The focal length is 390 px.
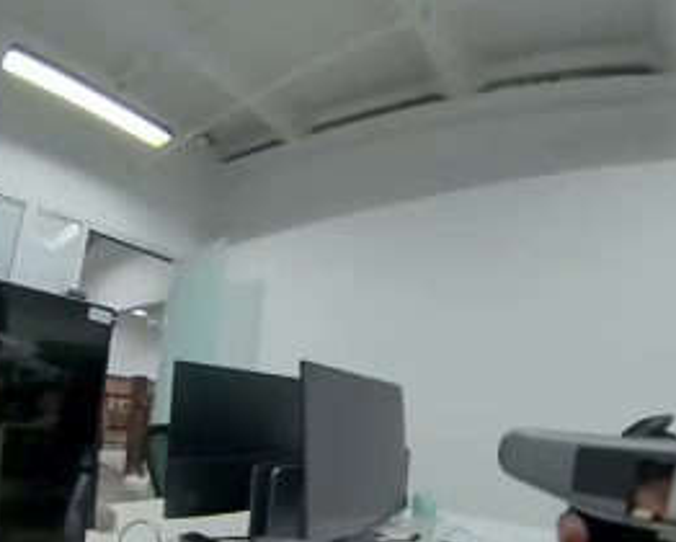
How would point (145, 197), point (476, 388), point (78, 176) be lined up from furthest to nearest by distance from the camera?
point (145, 197)
point (78, 176)
point (476, 388)

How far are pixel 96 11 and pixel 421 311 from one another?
2904 mm

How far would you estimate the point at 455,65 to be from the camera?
2572mm

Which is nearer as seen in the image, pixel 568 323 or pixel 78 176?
pixel 568 323

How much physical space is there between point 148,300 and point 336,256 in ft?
5.417

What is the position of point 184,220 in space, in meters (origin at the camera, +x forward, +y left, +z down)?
(3.376, 1.358, -0.495)

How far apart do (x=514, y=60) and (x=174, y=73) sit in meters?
2.445

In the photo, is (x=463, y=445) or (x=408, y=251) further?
(x=408, y=251)

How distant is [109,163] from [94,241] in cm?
65.6

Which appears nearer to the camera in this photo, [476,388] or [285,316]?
[476,388]

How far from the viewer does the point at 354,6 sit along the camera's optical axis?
7.848 feet

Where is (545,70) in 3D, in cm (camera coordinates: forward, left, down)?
(256.2, -142.3, -136.3)

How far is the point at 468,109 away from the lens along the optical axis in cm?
269.6

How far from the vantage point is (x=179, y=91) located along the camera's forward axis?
2974 millimetres

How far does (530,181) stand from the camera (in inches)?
92.52

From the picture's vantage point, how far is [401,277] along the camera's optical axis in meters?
2.515

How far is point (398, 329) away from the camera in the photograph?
7.893 feet

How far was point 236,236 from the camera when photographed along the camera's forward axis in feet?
11.296

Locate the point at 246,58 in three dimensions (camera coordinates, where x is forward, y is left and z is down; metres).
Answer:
(2.779, 0.604, -1.606)

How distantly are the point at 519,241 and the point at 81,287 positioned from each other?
299.0cm

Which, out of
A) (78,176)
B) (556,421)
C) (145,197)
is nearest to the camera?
(556,421)

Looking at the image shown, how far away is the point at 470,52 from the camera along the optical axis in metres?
2.679

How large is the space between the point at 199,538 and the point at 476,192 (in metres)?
2.392
